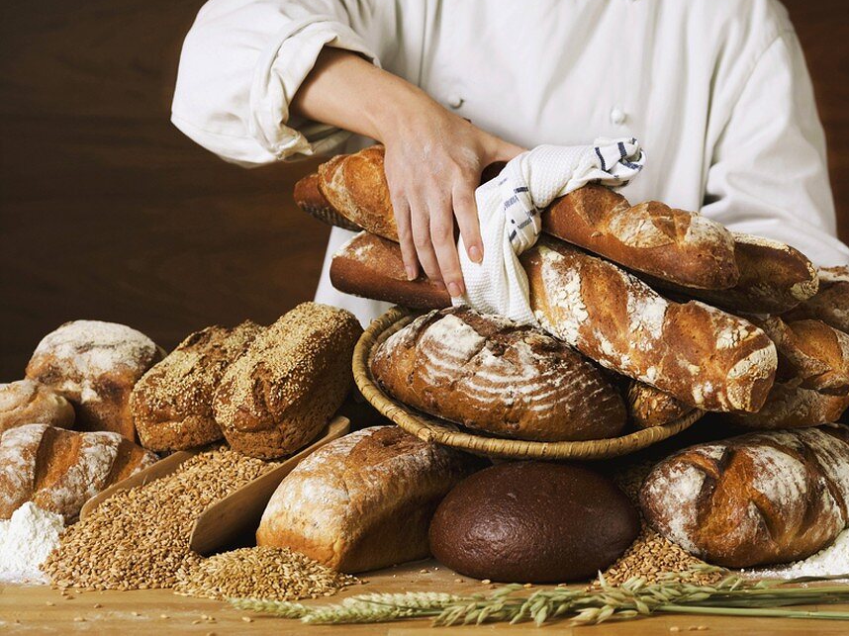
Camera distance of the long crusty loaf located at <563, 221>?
1.61 m
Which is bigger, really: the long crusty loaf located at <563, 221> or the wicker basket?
the long crusty loaf
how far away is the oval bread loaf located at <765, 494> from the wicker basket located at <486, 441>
0.25 m
